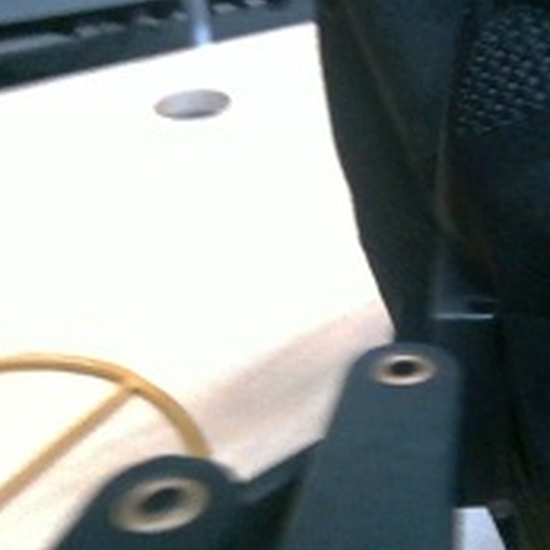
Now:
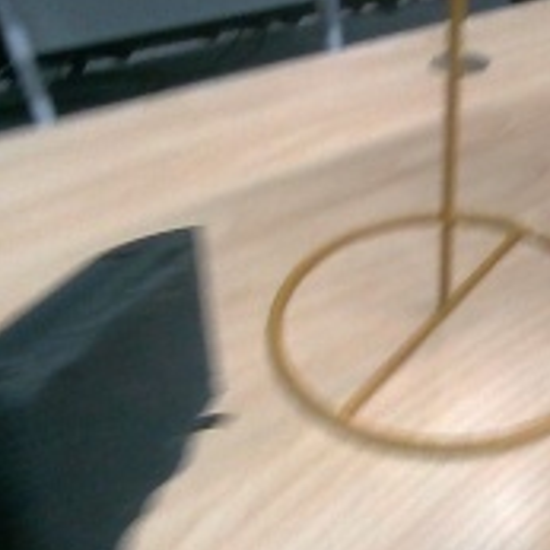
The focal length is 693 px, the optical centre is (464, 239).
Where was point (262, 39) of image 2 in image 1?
[130, 35]
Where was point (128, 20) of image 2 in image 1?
out of view
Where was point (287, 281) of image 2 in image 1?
out of view
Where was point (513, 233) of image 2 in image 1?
[117, 394]
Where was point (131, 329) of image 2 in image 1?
on the gripper
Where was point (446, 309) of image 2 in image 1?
out of view
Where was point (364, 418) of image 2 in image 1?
out of view
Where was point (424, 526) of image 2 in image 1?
out of view
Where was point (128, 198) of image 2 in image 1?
out of view
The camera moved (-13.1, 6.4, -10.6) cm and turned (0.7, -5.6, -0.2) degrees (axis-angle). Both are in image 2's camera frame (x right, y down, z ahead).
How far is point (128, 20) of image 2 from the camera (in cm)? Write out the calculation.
Same point in image 1: out of view, so can't triangulate
Depth ≈ 162.3 cm
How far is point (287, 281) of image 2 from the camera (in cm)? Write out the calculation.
Same point in image 1: out of view, so can't triangulate
Depth ≈ 33.7 cm
